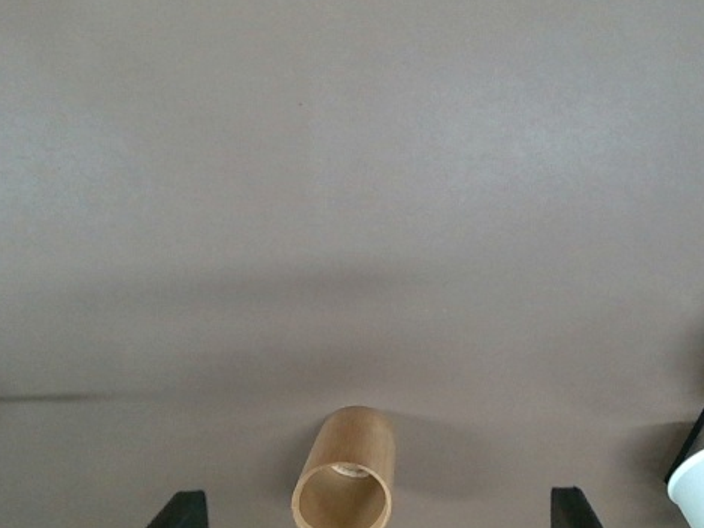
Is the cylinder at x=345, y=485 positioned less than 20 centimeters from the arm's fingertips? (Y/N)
N

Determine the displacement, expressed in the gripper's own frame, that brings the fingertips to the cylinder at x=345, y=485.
left by 5.9 centimeters / down by 18.1 centimeters / forward by 38.2 centimeters

